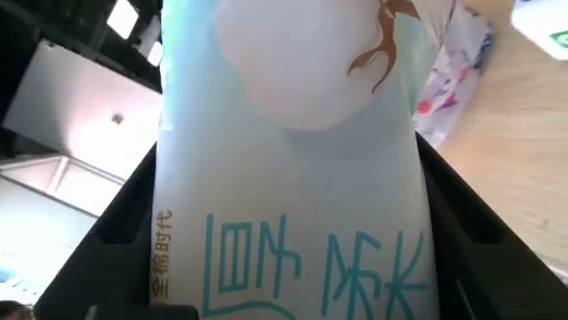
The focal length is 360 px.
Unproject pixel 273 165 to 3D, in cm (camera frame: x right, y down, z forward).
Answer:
(-0.2, 0.1, 8.0)

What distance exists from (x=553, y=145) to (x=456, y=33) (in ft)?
0.532

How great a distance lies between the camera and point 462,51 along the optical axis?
0.345m

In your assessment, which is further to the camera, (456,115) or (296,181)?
(456,115)

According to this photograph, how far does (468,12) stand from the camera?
36.1 centimetres

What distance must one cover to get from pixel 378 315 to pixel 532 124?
0.244 meters

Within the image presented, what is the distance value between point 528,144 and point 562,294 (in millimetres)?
223

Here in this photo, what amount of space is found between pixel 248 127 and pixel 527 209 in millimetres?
228

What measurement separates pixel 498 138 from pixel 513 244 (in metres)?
0.238

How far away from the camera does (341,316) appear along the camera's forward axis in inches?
3.15

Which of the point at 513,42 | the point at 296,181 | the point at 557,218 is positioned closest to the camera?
the point at 296,181

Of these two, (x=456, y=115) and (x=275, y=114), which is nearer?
(x=275, y=114)

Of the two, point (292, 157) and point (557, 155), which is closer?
point (292, 157)

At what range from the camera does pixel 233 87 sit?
0.081m

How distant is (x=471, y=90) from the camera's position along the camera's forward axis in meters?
0.343

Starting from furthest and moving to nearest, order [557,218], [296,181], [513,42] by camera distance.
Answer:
[513,42] → [557,218] → [296,181]

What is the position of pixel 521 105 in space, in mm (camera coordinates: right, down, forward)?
(180, -42, 278)

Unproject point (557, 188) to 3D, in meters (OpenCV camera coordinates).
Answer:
(0.165, 0.017, 0.223)

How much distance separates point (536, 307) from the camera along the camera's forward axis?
0.221 ft

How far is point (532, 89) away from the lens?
0.273 m

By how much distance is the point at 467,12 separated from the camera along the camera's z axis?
0.361m

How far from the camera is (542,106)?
10.17 inches
